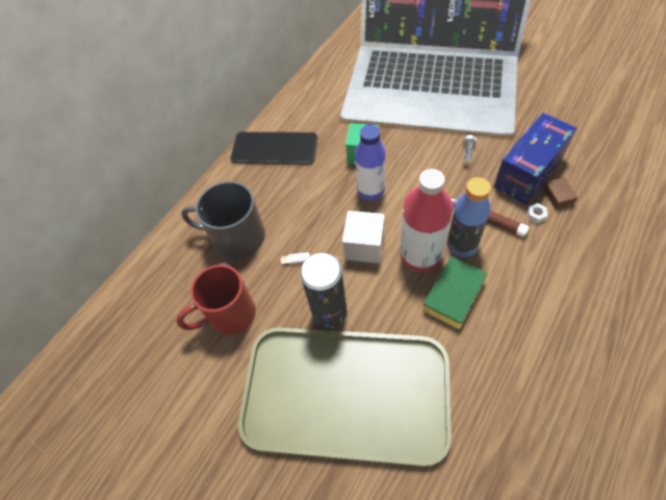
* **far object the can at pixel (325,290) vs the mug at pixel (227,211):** the mug
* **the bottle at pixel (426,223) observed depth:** 24.6 inches
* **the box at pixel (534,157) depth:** 29.2 inches
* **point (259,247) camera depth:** 30.8 inches
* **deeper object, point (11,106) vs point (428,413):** point (11,106)
